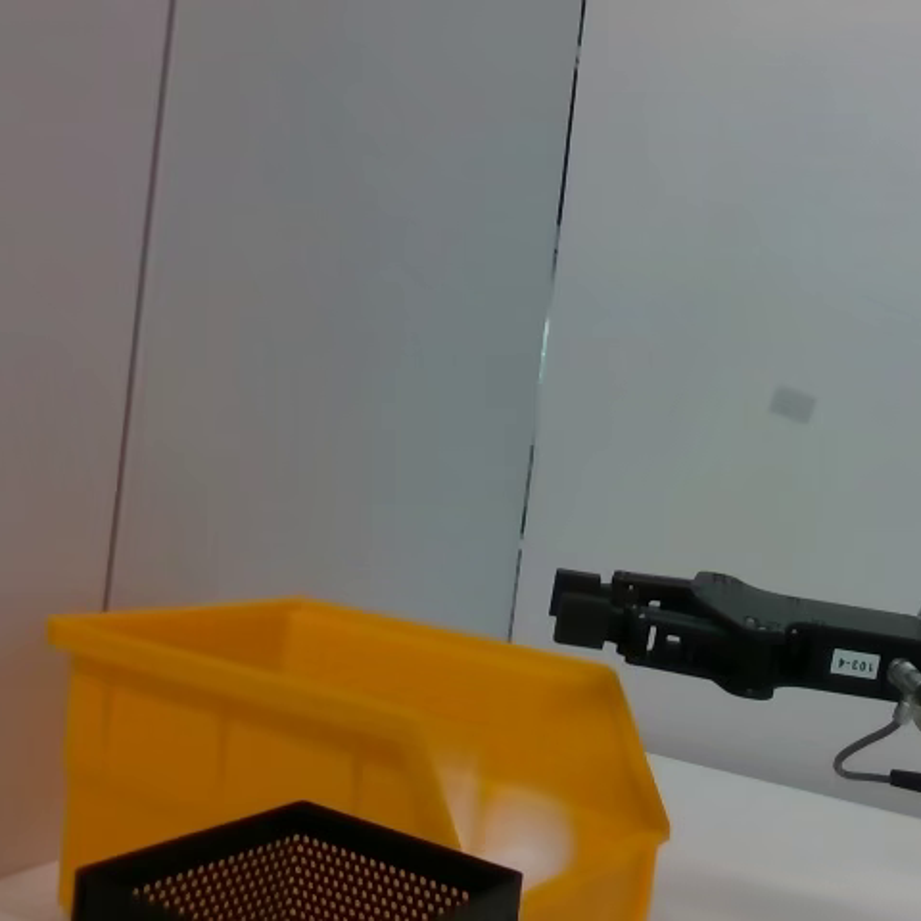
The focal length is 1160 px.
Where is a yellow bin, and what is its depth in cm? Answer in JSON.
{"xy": [490, 749], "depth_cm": 51.8}
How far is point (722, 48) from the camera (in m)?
0.872
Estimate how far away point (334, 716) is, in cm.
39.9
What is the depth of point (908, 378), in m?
0.821
